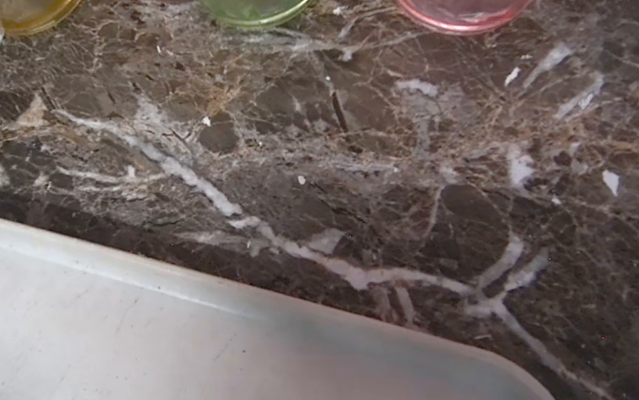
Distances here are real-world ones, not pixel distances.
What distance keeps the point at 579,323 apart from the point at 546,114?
0.072m

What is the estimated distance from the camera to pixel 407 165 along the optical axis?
0.186 metres

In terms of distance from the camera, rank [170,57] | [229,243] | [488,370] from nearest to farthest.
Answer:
1. [488,370]
2. [229,243]
3. [170,57]

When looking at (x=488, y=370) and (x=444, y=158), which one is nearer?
(x=488, y=370)

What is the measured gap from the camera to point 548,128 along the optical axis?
0.619ft

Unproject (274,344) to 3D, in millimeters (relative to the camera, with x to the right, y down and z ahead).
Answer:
(-17, 48, 166)

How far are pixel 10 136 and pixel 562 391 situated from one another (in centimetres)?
23.2

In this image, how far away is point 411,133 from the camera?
0.189 m

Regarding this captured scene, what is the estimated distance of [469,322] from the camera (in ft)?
0.561

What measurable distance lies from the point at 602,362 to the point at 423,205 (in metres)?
0.074

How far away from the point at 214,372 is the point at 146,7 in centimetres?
15.2

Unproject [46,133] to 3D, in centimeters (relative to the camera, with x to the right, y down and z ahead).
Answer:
(-11.9, -2.7, 19.3)

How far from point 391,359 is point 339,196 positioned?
0.190 ft

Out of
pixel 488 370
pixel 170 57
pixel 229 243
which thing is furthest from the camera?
pixel 170 57

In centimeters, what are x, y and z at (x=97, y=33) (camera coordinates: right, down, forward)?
(-10.2, -7.1, 20.5)

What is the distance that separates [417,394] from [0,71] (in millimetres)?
216

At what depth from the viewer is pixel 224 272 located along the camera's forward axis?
176 millimetres

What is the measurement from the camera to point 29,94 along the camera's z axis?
198 mm

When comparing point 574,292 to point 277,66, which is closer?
point 574,292

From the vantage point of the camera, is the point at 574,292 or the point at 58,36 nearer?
the point at 574,292

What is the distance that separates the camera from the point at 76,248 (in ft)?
0.556

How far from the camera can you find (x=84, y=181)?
7.36 inches

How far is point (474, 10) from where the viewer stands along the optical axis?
0.593 feet
